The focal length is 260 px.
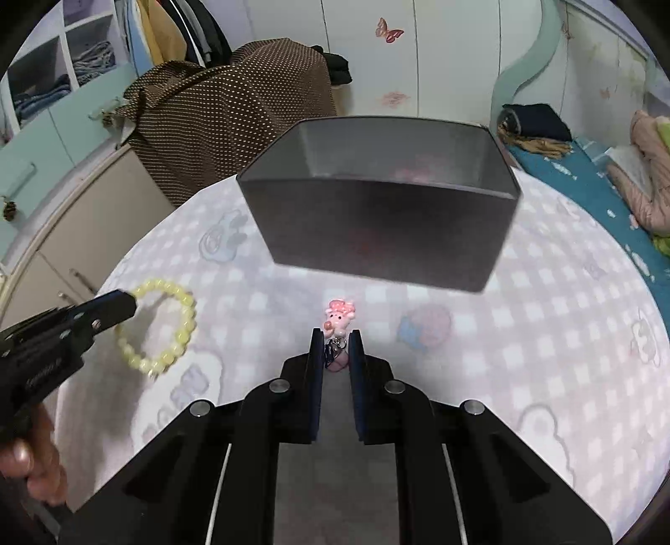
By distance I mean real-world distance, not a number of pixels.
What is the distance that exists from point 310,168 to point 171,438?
205mm

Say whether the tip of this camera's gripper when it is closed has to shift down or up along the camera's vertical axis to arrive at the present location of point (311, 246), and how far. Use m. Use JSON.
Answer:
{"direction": "up", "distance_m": 0.052}

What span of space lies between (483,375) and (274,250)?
5.62 inches

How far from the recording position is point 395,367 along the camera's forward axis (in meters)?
0.119

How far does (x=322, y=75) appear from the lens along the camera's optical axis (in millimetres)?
670

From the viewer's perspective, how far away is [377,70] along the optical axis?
90.0 centimetres

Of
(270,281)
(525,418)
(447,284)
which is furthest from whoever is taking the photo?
(270,281)

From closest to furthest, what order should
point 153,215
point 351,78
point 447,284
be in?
point 447,284, point 153,215, point 351,78

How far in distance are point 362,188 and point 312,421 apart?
0.091 metres

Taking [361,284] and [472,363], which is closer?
[472,363]

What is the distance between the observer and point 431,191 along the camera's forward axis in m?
0.097

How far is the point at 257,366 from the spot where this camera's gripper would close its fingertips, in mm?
45

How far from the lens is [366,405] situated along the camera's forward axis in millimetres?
73

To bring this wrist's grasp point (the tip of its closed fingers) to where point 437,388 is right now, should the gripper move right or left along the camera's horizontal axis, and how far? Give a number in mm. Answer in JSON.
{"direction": "right", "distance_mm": 48}

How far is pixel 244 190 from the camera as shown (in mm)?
129

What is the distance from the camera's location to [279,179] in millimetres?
115

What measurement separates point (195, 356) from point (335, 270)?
103 millimetres

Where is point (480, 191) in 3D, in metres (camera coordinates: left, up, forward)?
(-0.059, 0.033, 0.089)

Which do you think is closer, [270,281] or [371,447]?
[371,447]

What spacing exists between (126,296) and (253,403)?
13.4cm

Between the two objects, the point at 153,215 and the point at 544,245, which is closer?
the point at 544,245

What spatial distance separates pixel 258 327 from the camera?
0.476 feet

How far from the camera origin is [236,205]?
9.24 inches

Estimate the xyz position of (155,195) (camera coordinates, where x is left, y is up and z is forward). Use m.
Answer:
(0.594, 0.256, 0.678)

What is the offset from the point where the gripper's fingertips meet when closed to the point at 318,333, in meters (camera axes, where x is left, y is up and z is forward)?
(0.008, 0.010, -0.015)

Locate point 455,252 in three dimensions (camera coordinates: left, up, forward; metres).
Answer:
(-0.059, 0.010, 0.117)

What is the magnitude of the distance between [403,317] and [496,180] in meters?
0.094
